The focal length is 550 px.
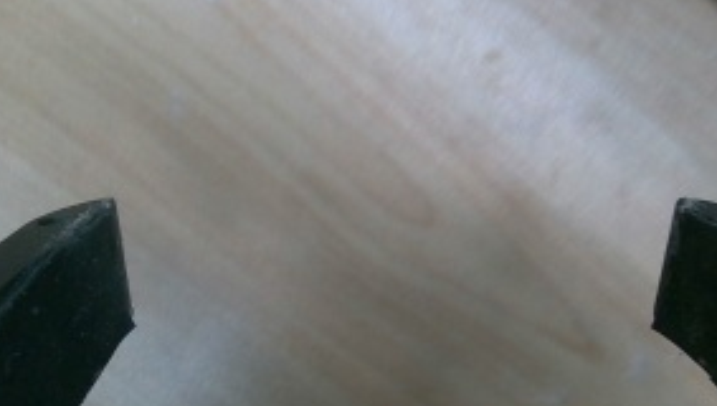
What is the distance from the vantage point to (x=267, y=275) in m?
0.124

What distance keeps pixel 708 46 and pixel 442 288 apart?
0.079 meters

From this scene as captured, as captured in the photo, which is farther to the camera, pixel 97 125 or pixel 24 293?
pixel 97 125

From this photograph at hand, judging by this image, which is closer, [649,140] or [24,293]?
[24,293]

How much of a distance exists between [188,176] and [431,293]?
6.0cm

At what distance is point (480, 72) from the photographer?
11.9 cm

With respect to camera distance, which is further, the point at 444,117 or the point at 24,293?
the point at 444,117

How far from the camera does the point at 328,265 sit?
12.4 cm

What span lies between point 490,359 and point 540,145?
50 mm

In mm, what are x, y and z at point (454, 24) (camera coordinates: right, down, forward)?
(21, -38, 118)

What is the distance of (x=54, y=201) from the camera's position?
0.121 meters

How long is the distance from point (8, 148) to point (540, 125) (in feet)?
0.382

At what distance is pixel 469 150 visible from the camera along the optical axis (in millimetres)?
121

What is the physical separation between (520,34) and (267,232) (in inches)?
2.76

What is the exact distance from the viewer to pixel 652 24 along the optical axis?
0.119 metres

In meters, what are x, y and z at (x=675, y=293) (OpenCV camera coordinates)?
(0.050, 0.014, 0.086)

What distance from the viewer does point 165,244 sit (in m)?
0.123

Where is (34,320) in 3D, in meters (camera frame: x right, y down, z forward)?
(-0.039, 0.014, 0.067)

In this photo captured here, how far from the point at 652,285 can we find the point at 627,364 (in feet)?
0.064

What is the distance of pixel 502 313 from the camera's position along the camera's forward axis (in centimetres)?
12.6

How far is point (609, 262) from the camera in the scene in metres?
0.125
